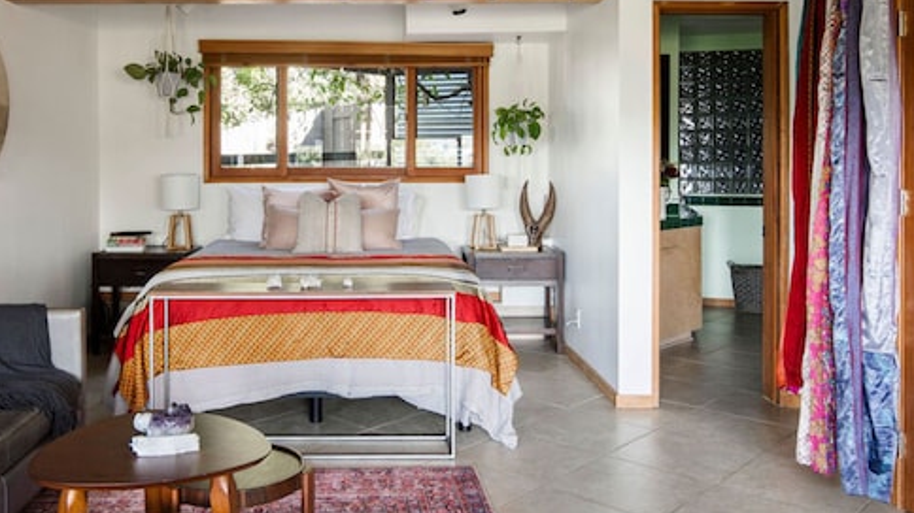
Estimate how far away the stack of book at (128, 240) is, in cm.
575.4
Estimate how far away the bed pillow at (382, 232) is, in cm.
532.4
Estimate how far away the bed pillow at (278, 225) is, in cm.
534.8
